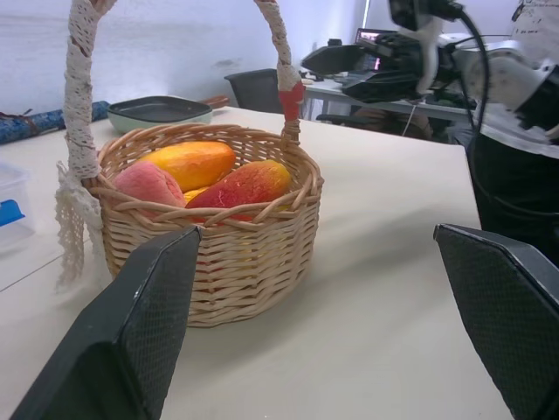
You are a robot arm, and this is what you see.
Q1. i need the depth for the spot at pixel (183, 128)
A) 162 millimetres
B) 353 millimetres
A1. B

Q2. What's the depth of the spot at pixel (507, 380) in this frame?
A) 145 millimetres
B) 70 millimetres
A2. B

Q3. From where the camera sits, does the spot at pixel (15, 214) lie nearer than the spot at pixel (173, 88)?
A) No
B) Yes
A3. B

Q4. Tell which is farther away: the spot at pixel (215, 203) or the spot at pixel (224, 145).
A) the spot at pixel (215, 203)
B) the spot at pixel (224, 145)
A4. B

